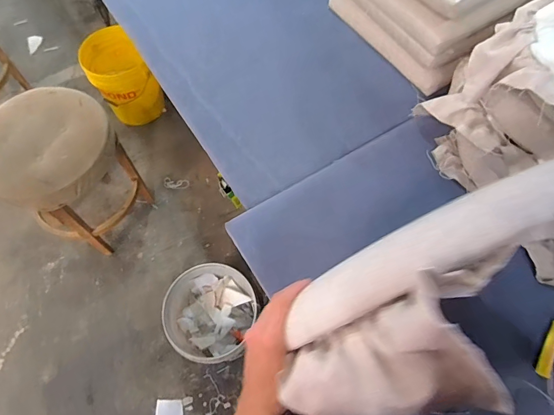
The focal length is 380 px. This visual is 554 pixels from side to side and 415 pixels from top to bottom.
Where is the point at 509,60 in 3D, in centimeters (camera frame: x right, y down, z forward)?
(44.2, -28.0, 74.8)

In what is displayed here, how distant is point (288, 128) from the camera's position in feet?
3.341

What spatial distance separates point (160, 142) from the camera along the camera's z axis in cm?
191.7

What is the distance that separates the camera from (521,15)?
0.776m

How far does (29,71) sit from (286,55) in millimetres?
1809

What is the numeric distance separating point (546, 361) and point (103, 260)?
1.556 metres

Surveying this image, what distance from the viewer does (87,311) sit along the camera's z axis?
1542 millimetres

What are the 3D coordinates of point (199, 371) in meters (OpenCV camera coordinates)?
(-0.295, 0.624, 1.442)

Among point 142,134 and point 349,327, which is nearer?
point 349,327

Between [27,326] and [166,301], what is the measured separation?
73.6 cm

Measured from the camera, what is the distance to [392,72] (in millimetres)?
1080

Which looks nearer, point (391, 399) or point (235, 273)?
point (391, 399)

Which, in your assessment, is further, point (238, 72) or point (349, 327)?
point (238, 72)

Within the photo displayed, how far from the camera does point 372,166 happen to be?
0.969 m

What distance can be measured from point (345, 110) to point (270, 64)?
27.1 cm

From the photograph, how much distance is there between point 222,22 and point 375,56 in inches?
19.28

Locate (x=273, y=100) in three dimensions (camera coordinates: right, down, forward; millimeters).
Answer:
(-12, -296, 1056)

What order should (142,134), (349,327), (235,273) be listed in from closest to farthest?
(349,327) → (235,273) → (142,134)

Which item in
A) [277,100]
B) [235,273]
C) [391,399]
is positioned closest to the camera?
[391,399]

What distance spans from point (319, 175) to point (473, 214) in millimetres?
602

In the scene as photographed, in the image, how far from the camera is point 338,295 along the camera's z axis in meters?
0.387

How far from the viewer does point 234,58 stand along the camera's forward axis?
1133 millimetres

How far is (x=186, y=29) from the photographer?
3.942ft
